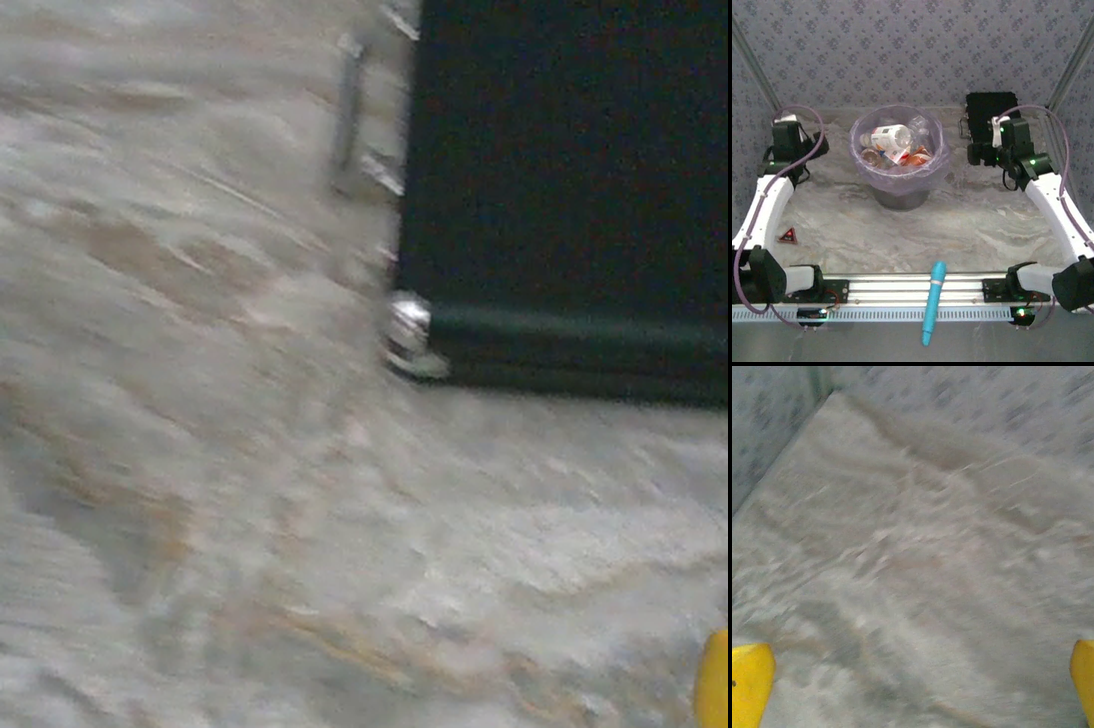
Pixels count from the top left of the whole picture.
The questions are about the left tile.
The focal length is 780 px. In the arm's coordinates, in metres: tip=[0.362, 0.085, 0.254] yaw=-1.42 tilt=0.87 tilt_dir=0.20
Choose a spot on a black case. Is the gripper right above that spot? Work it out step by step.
Black case: pixel (642, 118)
Going straight down, the gripper lands at: (350, 717)
Gap right in the image ≈ 0.132 m
Gap up in the image ≈ 0.226 m
Image right, in the arm's axes = (cos(yaw), sin(yaw)) = (cos(-1.42), sin(-1.42)) = (0.150, -0.989)
Image up, in the arm's axes = (-sin(yaw), cos(yaw)) = (0.989, 0.150)
Move = gap right × image right + gap up × image up = 0.132 × (0.150, -0.989) + 0.226 × (0.989, 0.150) = (0.243, -0.097) m
Target = tip + move = (0.362, 0.085) + (0.243, -0.097) = (0.605, -0.012) m
Distance to move = √(0.243² + (-0.097)²) = 0.262 m
Lined up (within 0.02 m)? 0.262 ≥ 0.02, so no
